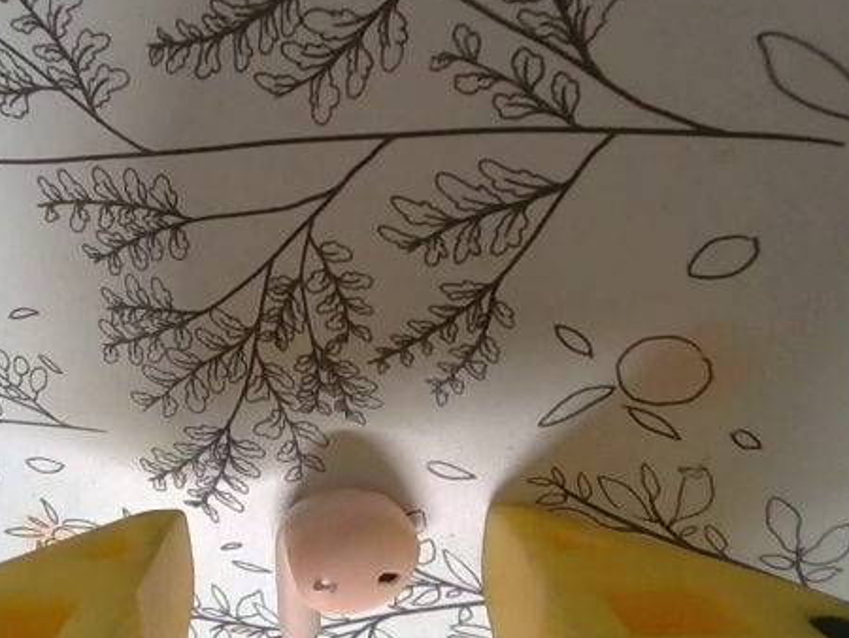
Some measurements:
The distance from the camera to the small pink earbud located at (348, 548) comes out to 9.0 centimeters.
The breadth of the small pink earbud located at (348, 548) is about 1.5 centimeters.
